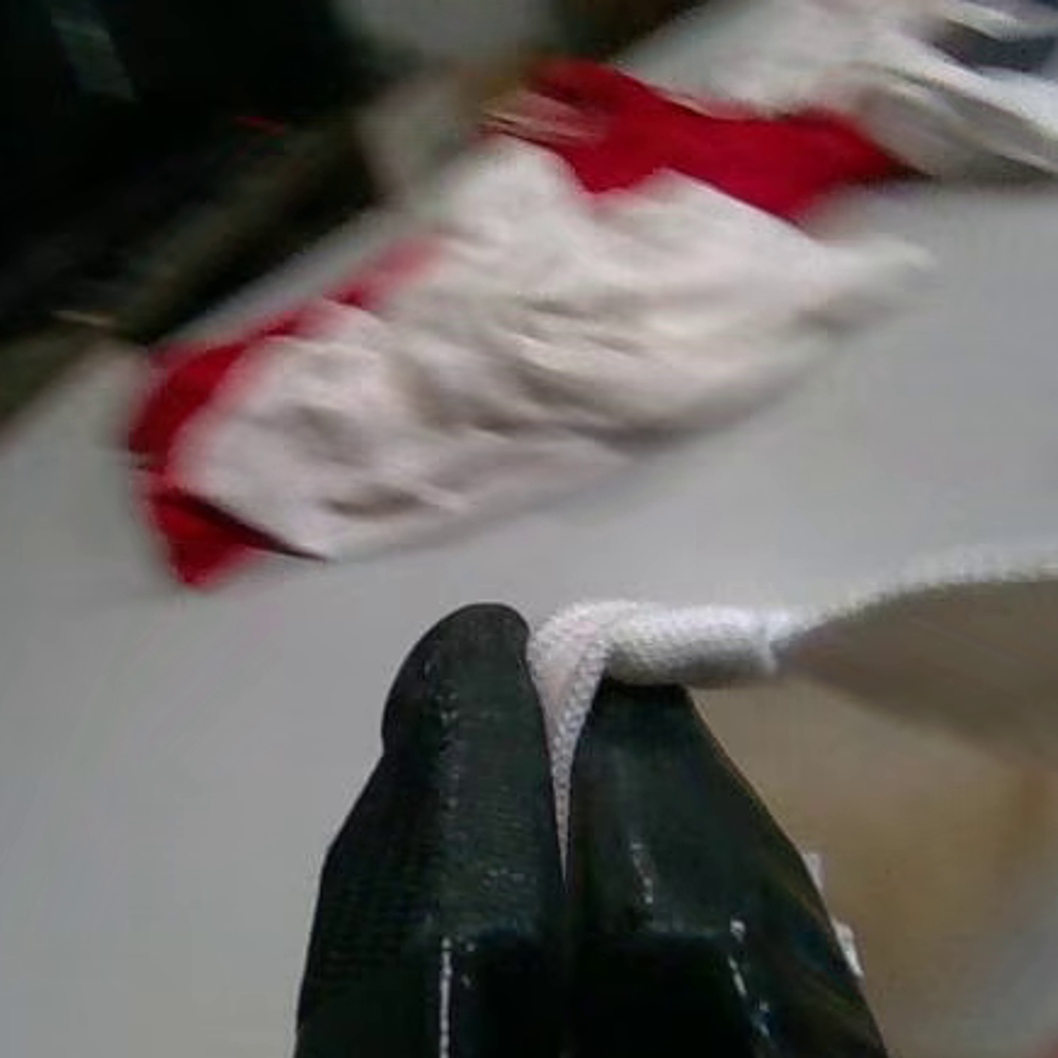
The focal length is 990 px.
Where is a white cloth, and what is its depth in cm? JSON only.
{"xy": [576, 328], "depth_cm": 41.2}
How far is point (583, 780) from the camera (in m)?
0.068
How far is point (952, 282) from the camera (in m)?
0.430
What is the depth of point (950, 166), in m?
0.509
